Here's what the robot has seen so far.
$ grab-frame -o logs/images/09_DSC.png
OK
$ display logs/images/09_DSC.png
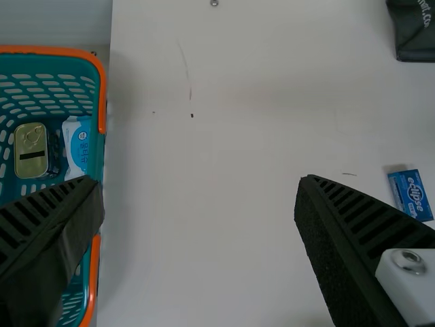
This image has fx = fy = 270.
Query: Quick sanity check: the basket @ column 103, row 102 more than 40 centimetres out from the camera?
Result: Nope
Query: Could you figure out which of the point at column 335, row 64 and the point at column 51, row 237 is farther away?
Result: point at column 335, row 64
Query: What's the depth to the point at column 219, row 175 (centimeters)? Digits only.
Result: 39
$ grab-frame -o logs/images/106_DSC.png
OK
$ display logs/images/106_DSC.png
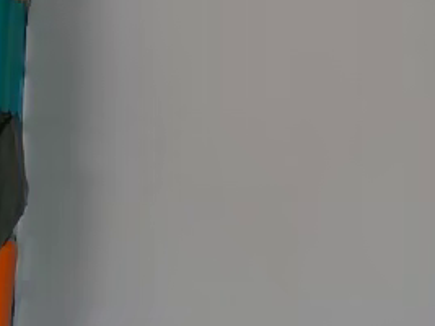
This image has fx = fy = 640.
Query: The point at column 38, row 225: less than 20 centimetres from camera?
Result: Nope
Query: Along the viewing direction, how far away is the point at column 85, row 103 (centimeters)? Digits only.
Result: 39
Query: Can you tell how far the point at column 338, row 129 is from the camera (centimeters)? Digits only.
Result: 38
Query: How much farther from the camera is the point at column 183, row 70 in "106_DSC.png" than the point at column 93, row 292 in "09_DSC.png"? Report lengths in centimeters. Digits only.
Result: 10
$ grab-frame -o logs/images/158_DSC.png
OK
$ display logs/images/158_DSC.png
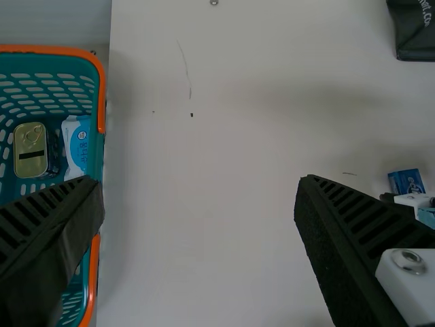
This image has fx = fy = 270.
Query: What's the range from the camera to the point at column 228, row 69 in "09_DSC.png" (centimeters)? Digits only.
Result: 43
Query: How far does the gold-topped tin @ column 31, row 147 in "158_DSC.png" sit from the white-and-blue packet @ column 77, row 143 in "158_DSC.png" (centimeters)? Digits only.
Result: 8
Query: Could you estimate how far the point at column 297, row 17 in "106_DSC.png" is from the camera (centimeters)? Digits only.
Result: 39
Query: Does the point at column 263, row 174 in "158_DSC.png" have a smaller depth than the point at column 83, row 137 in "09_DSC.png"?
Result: Yep
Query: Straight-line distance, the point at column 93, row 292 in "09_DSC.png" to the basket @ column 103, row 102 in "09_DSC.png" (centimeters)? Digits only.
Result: 23
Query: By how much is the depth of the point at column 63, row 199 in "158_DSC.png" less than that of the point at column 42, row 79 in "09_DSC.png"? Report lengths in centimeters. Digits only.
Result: 32
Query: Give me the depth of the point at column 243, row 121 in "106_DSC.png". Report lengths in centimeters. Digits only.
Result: 39
